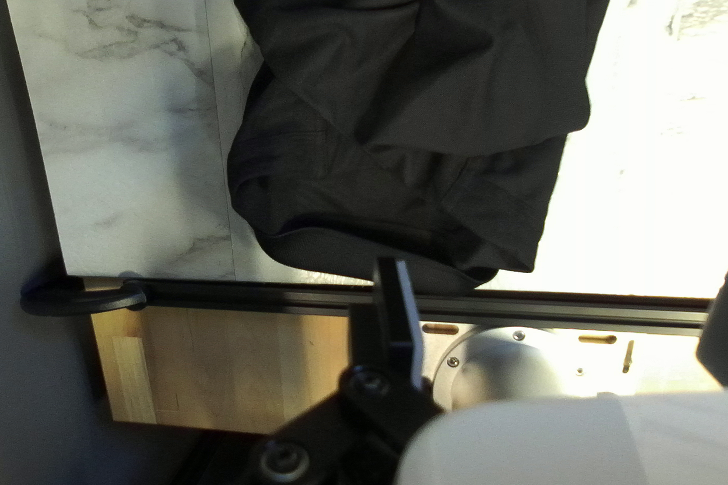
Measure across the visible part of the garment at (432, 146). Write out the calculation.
Physical size: about 21.5 cm
Endpoints: (232, 146), (563, 146)
Apparent size = 563 - 232 = 331 px
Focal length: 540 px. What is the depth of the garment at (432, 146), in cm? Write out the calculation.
Distance from the camera = focal length * physical size / apparent size = 540 * 21.5 / 331 = 35.1 cm
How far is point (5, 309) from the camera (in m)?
0.456
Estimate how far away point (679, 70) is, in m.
0.343
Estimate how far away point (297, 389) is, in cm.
49.5
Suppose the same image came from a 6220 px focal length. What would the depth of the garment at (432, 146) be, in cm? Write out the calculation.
Distance from the camera = focal length * physical size / apparent size = 6220 * 21.5 / 331 = 404.0 cm
